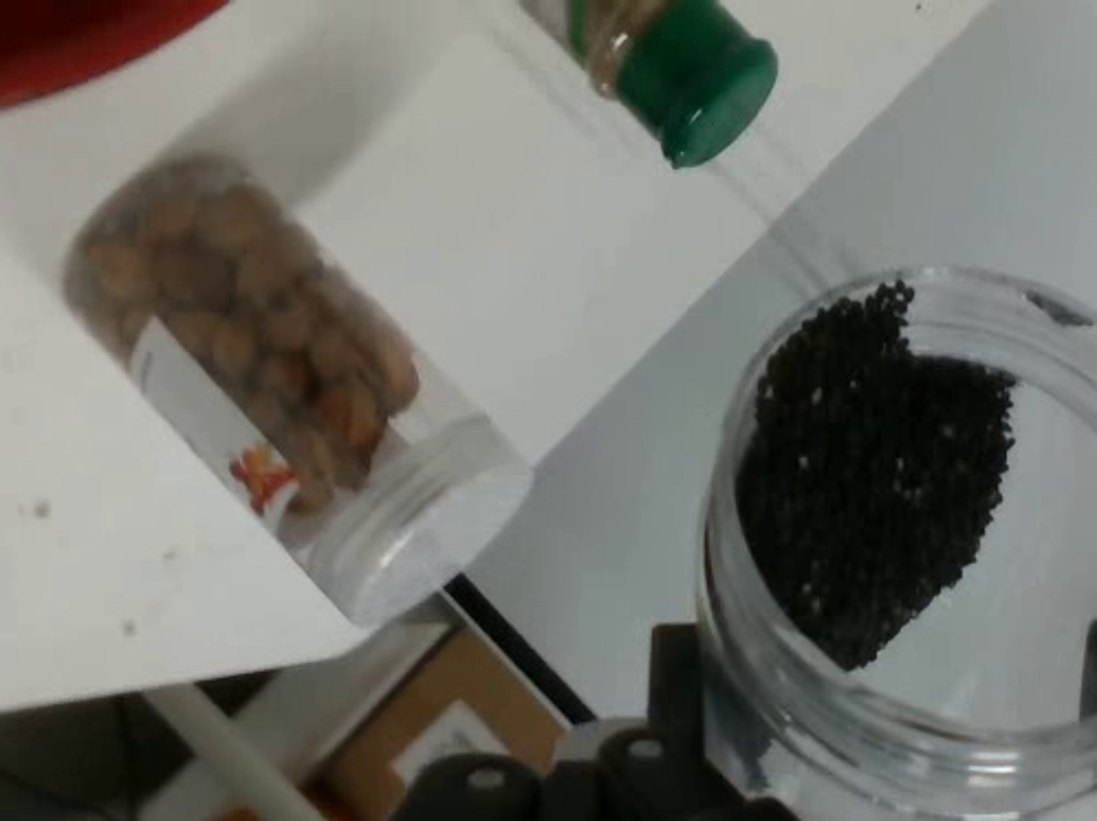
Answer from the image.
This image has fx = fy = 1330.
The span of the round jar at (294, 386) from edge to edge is 6.0 cm.
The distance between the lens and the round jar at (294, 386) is 33.9 cm.
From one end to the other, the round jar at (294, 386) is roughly 13.1 cm.
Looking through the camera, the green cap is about 31.1 cm away.
